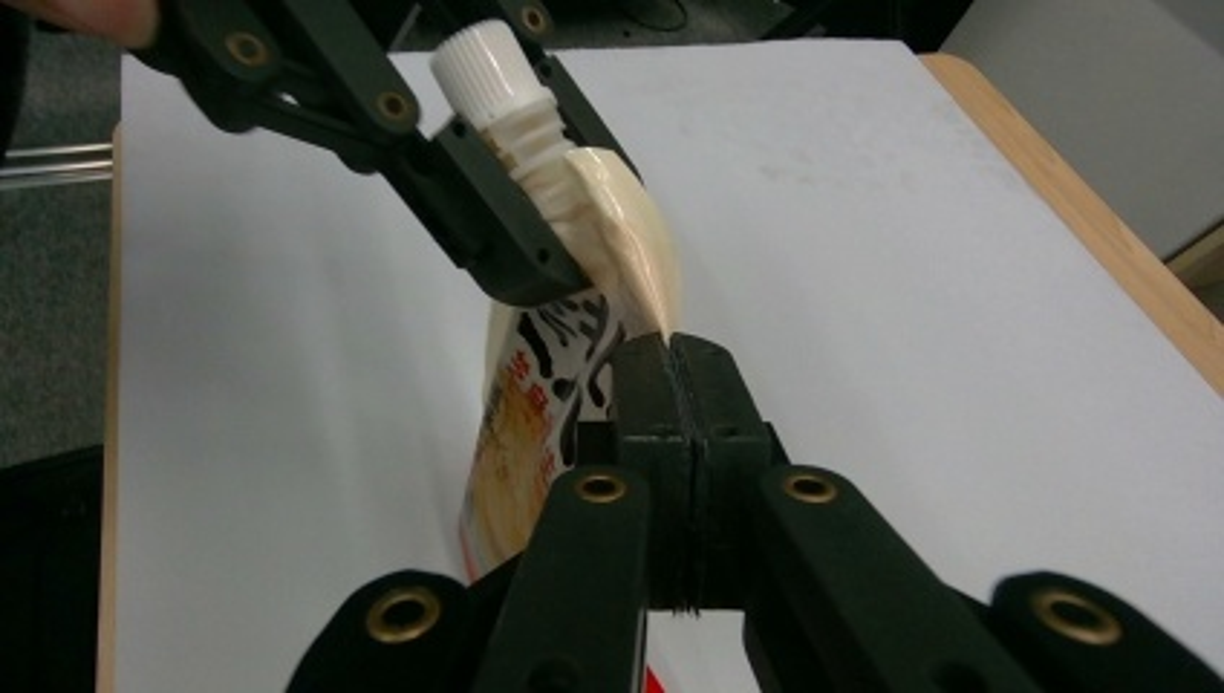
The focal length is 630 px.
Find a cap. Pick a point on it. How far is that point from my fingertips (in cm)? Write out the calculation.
Where the fingertips would meet: pixel (660, 382), depth ≈ 11.2 cm
Cap: pixel (483, 67), depth ≈ 11.6 cm
Ahead = object depth - fingertip depth = 11.6 - 11.2 = 0.4 cm
Right of the fingertips ≈ -3.3 cm
Down from the fingertips ≈ -5.8 cm
Distance = √(ahead² + right² + down²) = √(0.4² + (-3.3)² + (-5.8)²) = 6.7 cm
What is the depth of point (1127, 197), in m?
1.231
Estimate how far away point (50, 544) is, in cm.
31.1
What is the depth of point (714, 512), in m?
0.075
